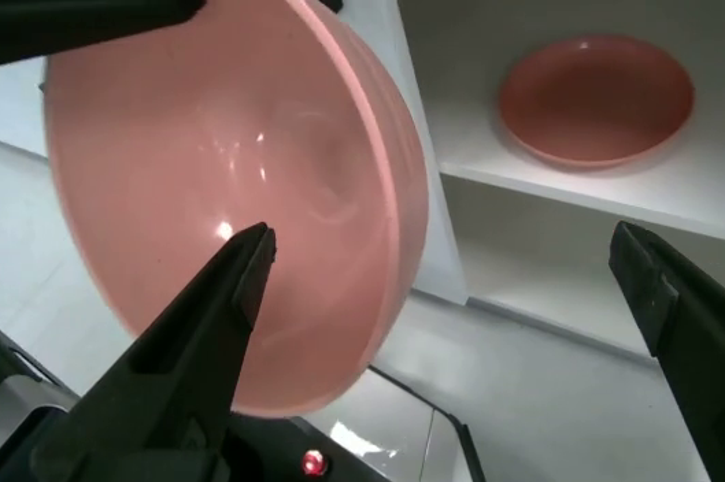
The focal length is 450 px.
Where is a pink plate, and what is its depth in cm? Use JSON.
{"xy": [596, 100], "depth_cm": 42.2}
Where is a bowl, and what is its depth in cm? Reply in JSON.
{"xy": [237, 192], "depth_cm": 17.1}
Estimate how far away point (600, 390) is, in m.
0.679
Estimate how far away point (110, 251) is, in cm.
15.5
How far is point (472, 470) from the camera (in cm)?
46.3
